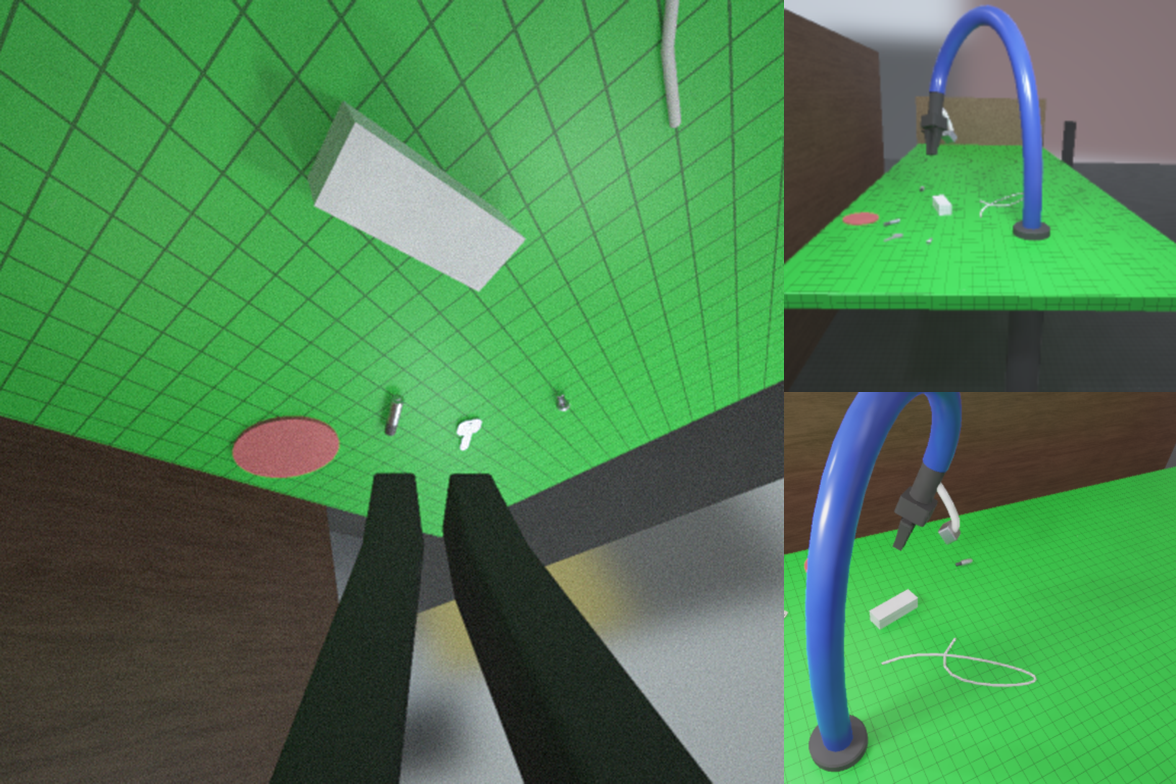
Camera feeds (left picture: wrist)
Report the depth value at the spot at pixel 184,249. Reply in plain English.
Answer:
I'd estimate 178 millimetres.
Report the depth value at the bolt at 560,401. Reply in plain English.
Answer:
I'd estimate 358 millimetres.
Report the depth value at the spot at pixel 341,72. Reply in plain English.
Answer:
I'd estimate 146 millimetres.
